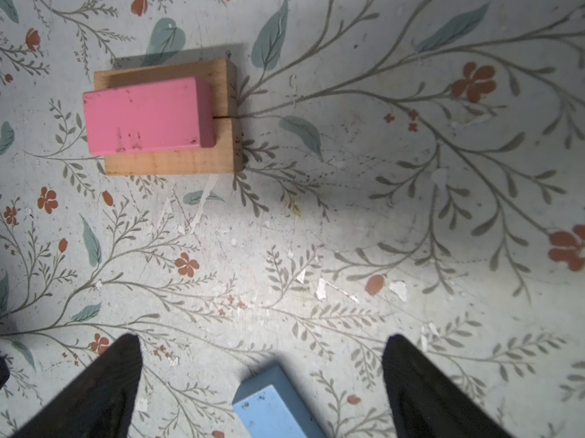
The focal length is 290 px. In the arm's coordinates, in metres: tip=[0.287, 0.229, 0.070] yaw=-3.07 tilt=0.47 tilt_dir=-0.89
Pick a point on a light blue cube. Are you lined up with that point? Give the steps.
Light blue cube: pixel (273, 412)
Where the gripper would land: (291, 277)
Error right in the picture: about -0.007 m
Error up in the picture: about -0.063 m
Picture right, in the arm's axes = (cos(yaw), sin(yaw)) = (cos(-3.07), sin(-3.07)) = (-0.997, -0.072)
Picture up, in the arm's axes = (-sin(yaw), cos(yaw)) = (0.072, -0.997)
Move = error right * picture right + error up * picture up = -0.007 * (-0.997, -0.072) + (-0.063) * (0.072, -0.997) = (0.002, 0.063) m
New position = tip + move = (0.287, 0.229) + (0.002, 0.063) = (0.289, 0.292) m
Distance to move = sqrt(0.002^2 + 0.063^2) = 0.063 m
Lined up (within 0.02 m)? 0.063 >= 0.02, so no
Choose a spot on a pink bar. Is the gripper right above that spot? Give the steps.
Pink bar: pixel (155, 117)
Where the gripper would land: (291, 277)
Error right in the picture: about -0.056 m
Error up in the picture: about 0.075 m
Picture right, in the arm's axes = (cos(yaw), sin(yaw)) = (cos(-3.07), sin(-3.07)) = (-0.997, -0.072)
Picture up, in the arm's axes = (-sin(yaw), cos(yaw)) = (0.072, -0.997)
Move = error right * picture right + error up * picture up = -0.056 * (-0.997, -0.072) + 0.075 * (0.072, -0.997) = (0.061, -0.071) m
New position = tip + move = (0.287, 0.229) + (0.061, -0.071) = (0.348, 0.158) m
Distance to move = sqrt(0.061^2 + (-0.071)^2) = 0.094 m
Lined up (within 0.02 m)? 0.094 >= 0.02, so no
